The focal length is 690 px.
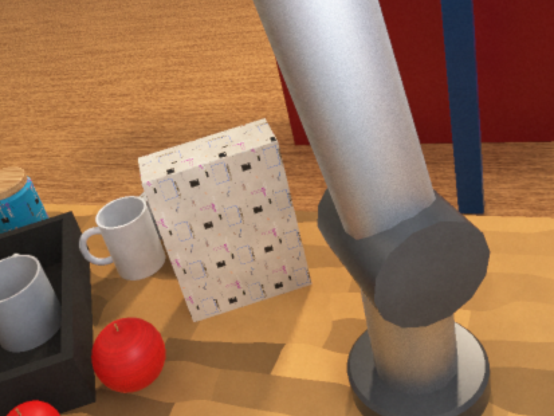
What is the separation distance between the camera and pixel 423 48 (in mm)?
2173

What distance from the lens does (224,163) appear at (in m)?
0.75

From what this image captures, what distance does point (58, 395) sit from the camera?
0.77 metres

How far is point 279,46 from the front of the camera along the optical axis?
46.8 centimetres

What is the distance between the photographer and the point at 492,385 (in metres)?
0.71

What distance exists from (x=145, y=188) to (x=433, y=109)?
1.72 metres

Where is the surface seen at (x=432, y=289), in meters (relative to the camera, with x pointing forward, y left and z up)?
(0.578, -0.127, -0.066)

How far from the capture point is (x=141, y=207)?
0.95 m

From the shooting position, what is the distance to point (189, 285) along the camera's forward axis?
32.69 inches

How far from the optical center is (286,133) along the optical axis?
2644 millimetres

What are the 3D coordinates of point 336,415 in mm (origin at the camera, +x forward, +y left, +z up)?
(719, -59, -210)

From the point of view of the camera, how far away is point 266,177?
0.77 metres

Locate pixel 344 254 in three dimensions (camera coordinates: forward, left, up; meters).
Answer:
(0.602, -0.057, -0.039)
